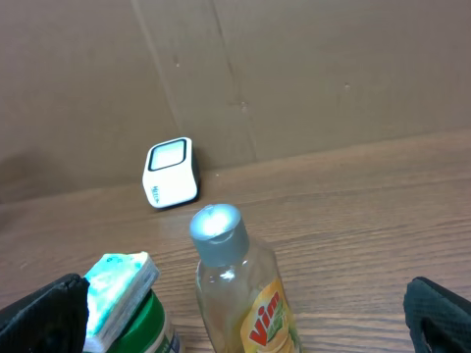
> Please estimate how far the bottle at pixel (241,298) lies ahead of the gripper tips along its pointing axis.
6.7 centimeters.
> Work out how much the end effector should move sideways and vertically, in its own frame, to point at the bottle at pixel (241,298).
Left: 0.7 centimeters, then down: 7.2 centimeters.
